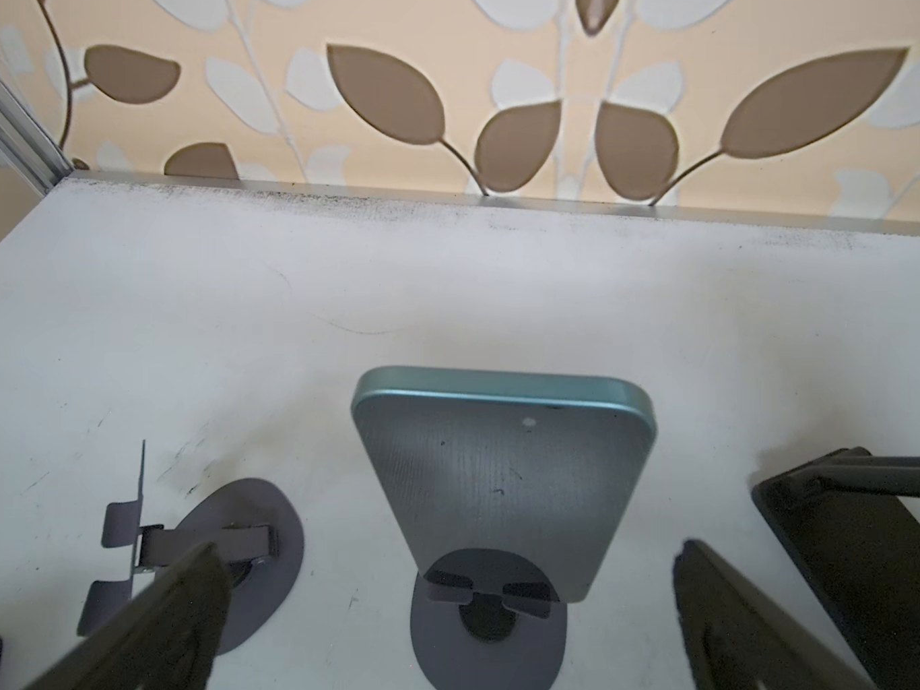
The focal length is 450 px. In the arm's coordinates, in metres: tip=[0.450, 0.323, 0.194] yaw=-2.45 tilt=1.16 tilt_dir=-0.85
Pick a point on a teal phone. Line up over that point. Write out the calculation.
Teal phone: at (503, 481)
Spot straight below the gripper: (472, 648)
Gap right in the picture ≈ 0.014 m
Gap up in the picture ≈ 0.023 m
Picture right, in the arm's axes = (cos(yaw), sin(yaw)) = (cos(-2.45), sin(-2.45)) = (-0.770, -0.638)
Picture up, in the arm's axes = (-sin(yaw), cos(yaw)) = (0.638, -0.770)
Move = gap right × picture right + gap up × picture up = 0.014 × (-0.770, -0.638) + 0.023 × (0.638, -0.770) = (0.004, -0.027) m
Goal = tip + move = (0.450, 0.323) + (0.004, -0.027) = (0.454, 0.296) m
Length of the move = √(0.004² + (-0.027)²) = 0.027 m
Lined up before moving (within 0.02 m)? 0.027 ≥ 0.02, so no
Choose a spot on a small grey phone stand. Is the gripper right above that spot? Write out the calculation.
Small grey phone stand: at (487, 643)
Spot straight below the gripper: (472, 648)
Gap right in the picture ≈ 0.008 m
Gap up in the picture ≈ 0.002 m
Picture right, in the arm's axes = (cos(yaw), sin(yaw)) = (cos(-2.45), sin(-2.45)) = (-0.770, -0.638)
Picture up, in the arm's axes = (-sin(yaw), cos(yaw)) = (0.638, -0.770)
Move = gap right × picture right + gap up × picture up = 0.008 × (-0.770, -0.638) + 0.002 × (0.638, -0.770) = (-0.005, -0.007) m
Goal = tip + move = (0.450, 0.323) + (-0.005, -0.007) = (0.445, 0.316) m
Length of the move = √((-0.005)² + (-0.007)²) = 0.009 m
Lined up (within 0.02 m)? 0.009 < 0.02, so yes
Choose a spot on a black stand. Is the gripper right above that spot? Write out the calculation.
Black stand: at (838, 529)
Spot straight below the gripper: (472, 648)
Gap right in the picture ≈ 0.201 m
Gap up in the picture ≈ 0.045 m
Picture right, in the arm's axes = (cos(yaw), sin(yaw)) = (cos(-2.45), sin(-2.45)) = (-0.770, -0.638)
Picture up, in the arm's axes = (-sin(yaw), cos(yaw)) = (0.638, -0.770)
Move = gap right × picture right + gap up × picture up = 0.201 × (-0.770, -0.638) + 0.045 × (0.638, -0.770) = (-0.126, -0.163) m
Goal = tip + move = (0.450, 0.323) + (-0.126, -0.163) = (0.324, 0.160) m
Length of the move = √((-0.126)² + (-0.163)²) = 0.206 m
Lined up (within 0.02 m)? 0.206 ≥ 0.02, so no
